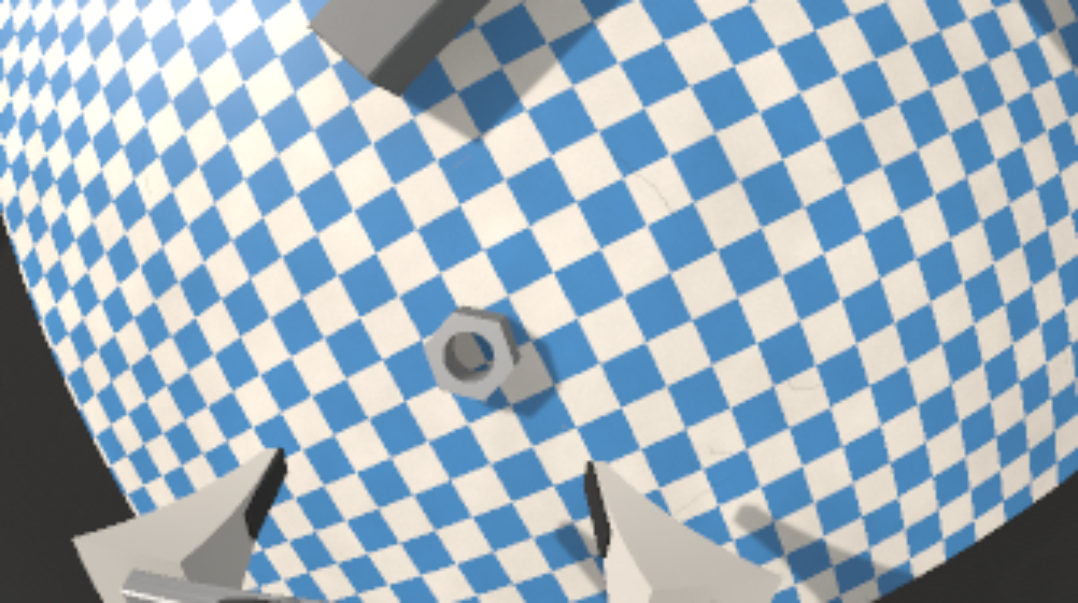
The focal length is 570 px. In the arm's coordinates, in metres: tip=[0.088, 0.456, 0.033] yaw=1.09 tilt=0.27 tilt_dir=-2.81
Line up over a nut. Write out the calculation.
Nut: at (463, 375)
Going straight down, the gripper lands at: (481, 394)
Offset right in the image ≈ -0.005 m
Offset up in the image ≈ 0.009 m
Image right, in the arm's axes = (cos(yaw), sin(yaw)) = (cos(1.09), sin(1.09)) = (0.462, 0.887)
Image up, in the arm's axes = (-sin(yaw), cos(yaw)) = (-0.887, 0.462)
Move = offset right × image right + offset up × image up = -0.005 × (0.462, 0.887) + 0.009 × (-0.887, 0.462) = (-0.010, 0.000) m
Goal = tip + move = (0.088, 0.456) + (-0.010, 0.000) = (0.078, 0.456) m
Distance to move = √((-0.010)² + 0.000²) = 0.010 m
Lined up before the move (within 0.02 m)? 0.010 < 0.02, so yes
